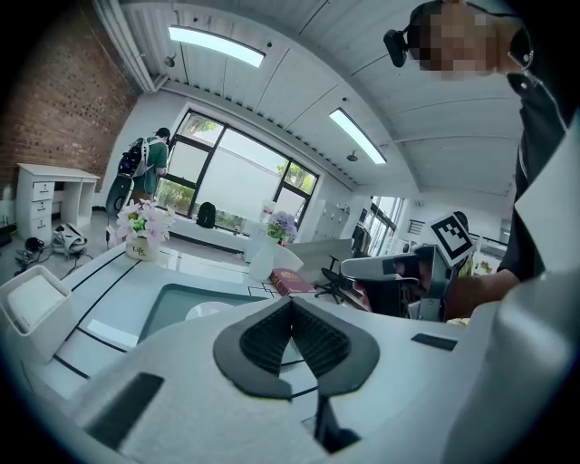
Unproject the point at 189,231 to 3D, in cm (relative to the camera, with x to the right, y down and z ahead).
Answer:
(-195.0, 1.4, 235.2)

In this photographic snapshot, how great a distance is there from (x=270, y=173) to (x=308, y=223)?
5.001 ft

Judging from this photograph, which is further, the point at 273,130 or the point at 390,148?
the point at 273,130

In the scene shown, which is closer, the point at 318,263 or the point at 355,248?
the point at 318,263

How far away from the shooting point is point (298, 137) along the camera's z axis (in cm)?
273.5

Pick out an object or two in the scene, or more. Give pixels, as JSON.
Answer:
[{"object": "plate", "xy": [207, 312]}]

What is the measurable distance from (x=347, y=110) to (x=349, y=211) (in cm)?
244.9

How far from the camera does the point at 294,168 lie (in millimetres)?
3315

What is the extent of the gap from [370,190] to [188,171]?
449.1 cm

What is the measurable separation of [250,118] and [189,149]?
1419 mm

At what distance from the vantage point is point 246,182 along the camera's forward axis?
2.89m

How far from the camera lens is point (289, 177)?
330.9 centimetres

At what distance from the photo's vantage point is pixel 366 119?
1.52 m

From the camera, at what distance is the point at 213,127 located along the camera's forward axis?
2336 mm

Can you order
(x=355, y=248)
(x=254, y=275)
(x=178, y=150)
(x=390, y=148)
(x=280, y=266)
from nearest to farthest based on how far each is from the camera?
(x=254, y=275) < (x=280, y=266) < (x=390, y=148) < (x=178, y=150) < (x=355, y=248)

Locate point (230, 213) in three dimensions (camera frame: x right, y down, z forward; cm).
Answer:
(-129.4, -38.6, 288.4)

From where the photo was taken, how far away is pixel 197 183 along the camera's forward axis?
2441 mm

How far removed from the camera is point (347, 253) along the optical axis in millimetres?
3400
